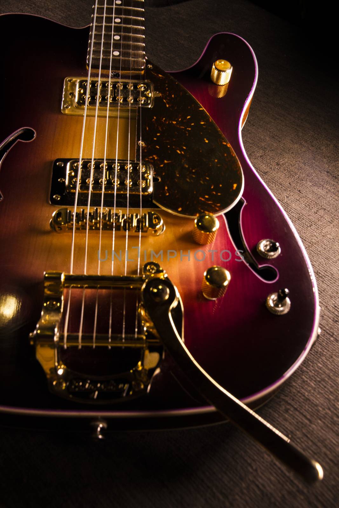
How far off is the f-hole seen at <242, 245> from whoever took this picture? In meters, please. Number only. 0.500
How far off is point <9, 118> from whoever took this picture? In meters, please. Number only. 0.544
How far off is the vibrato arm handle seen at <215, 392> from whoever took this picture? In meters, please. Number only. 0.412
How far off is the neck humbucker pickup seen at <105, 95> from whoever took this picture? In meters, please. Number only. 0.562
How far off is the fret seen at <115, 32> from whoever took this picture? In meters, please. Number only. 0.614
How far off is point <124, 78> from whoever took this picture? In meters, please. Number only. 0.582
